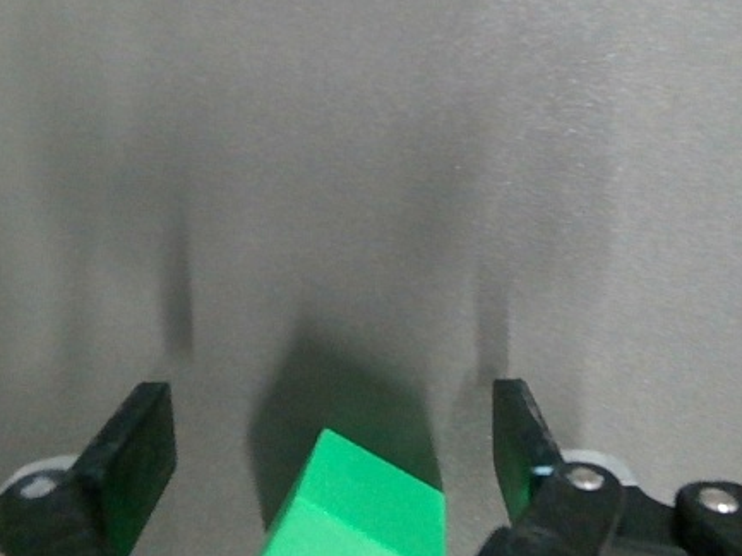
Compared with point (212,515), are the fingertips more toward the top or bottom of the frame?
top
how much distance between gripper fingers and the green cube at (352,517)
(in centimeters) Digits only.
3.4
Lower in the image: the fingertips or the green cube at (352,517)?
the green cube at (352,517)
